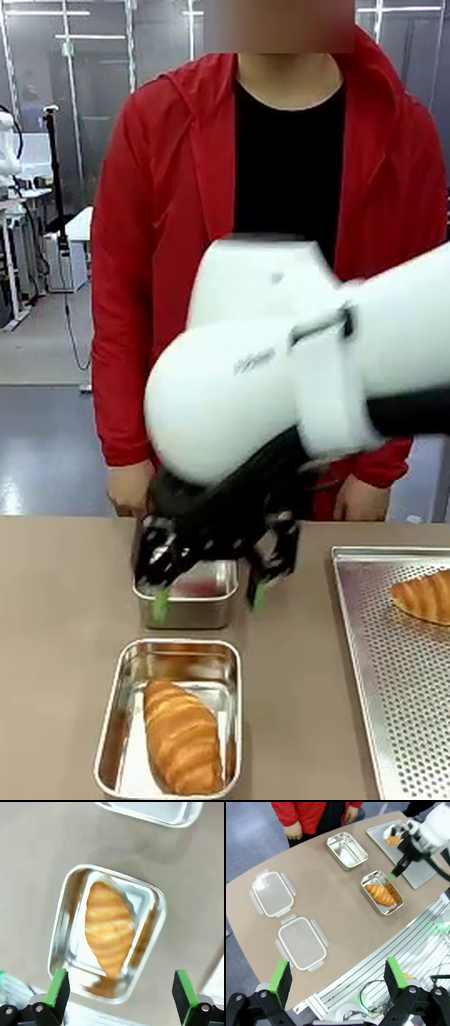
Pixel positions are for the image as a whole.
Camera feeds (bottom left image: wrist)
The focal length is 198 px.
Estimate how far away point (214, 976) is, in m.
0.307
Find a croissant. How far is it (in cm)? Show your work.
Location: (108, 928)
Endpoints: (84, 930), (134, 932)
Apparent span = √((134 − 84)² + (932 − 930)²) = 50 px
True span ≈ 6.7 cm
Distance from the camera = focal length × true span ÷ apparent span = 198 × 6.7 ÷ 50 = 26.5 cm
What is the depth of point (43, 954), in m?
0.332
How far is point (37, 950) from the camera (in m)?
0.330
